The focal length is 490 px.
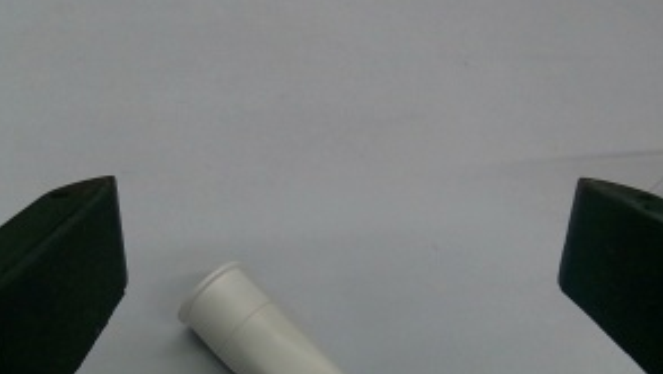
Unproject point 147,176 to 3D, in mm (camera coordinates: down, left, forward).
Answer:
(-4, 78, 203)

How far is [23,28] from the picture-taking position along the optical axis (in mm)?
238

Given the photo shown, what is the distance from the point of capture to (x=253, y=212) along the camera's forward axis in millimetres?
204

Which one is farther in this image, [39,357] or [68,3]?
[68,3]

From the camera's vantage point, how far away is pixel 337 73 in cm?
27.1

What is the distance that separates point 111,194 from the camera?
8.8 centimetres

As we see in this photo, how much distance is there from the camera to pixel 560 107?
29.9 cm

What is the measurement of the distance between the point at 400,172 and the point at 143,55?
14.3 centimetres

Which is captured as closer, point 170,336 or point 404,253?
point 170,336

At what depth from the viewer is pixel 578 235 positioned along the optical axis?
96 millimetres

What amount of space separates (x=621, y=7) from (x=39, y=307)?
1.499 ft

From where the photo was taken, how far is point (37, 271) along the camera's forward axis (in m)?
0.066

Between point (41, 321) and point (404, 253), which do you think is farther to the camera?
point (404, 253)

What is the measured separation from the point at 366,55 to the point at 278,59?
0.176 feet

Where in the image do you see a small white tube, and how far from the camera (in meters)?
(283, 368), 0.146 meters

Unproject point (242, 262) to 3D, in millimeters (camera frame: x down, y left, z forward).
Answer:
(29, 35, 189)

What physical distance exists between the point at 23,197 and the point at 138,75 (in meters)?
0.083

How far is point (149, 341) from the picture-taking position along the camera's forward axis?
163 mm
